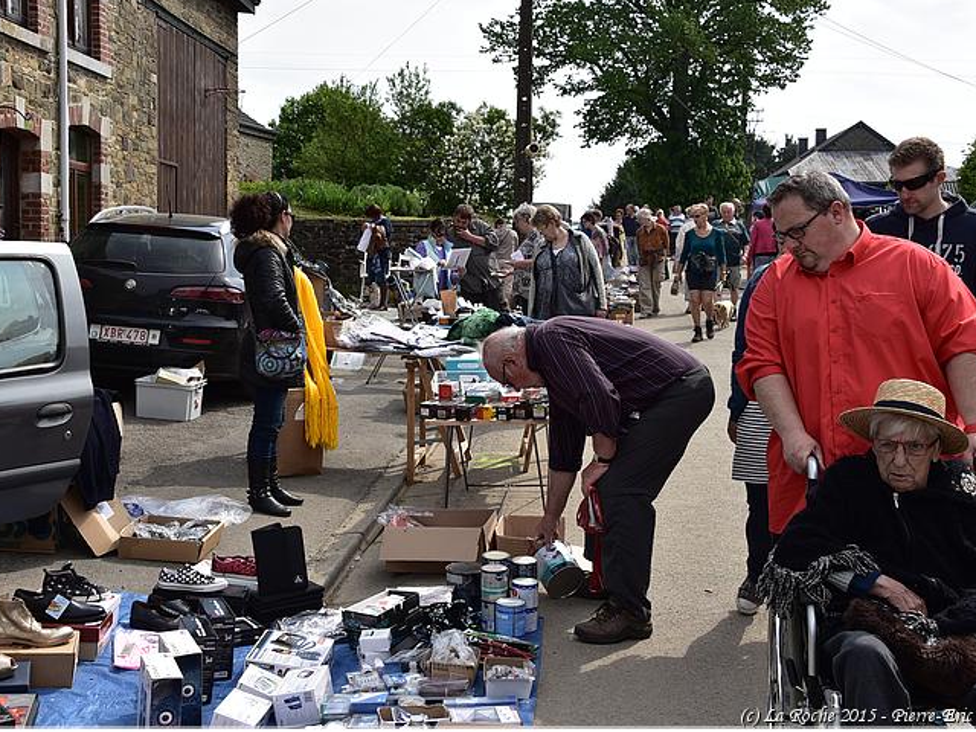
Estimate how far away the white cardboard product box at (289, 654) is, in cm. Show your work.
Endpoints: (253, 647), (330, 659)
Actual span ~ 32.9 cm
Span in pixels = sqrt((330 - 253)**2 + (659 - 647)**2) = 78 px
Focal length ~ 1120 px
Distance = focal length * actual span / span in pixels = 1120 * 32.9 / 78 = 472.4 cm
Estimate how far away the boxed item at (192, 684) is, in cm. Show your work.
Endpoints: (175, 630), (201, 726)
Actual span ~ 37.7 cm
Span in pixels = sqrt((201 - 175)**2 + (726 - 630)**2) = 99 px
Distance = focal length * actual span / span in pixels = 1120 * 37.7 / 99 = 426.5 cm
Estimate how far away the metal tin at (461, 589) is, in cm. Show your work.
Endpoints: (474, 561), (474, 610)
Actual span ~ 24.8 cm
Span in pixels = 610 - 561 = 49 px
Distance = focal length * actual span / span in pixels = 1120 * 24.8 / 49 = 566.9 cm
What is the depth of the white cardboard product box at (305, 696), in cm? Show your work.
Endpoints: (301, 668), (301, 727)
Actual span ~ 22.3 cm
Span in pixels = 727 - 668 = 59 px
Distance = focal length * actual span / span in pixels = 1120 * 22.3 / 59 = 423.3 cm
